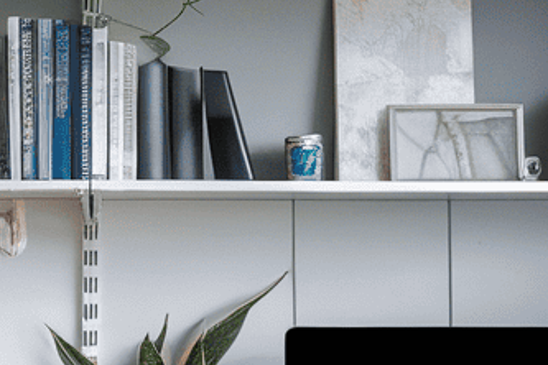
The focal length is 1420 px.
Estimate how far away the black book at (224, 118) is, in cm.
248.0
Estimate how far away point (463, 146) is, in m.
2.529
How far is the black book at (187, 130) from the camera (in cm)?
248.2
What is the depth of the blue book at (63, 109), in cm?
241.6
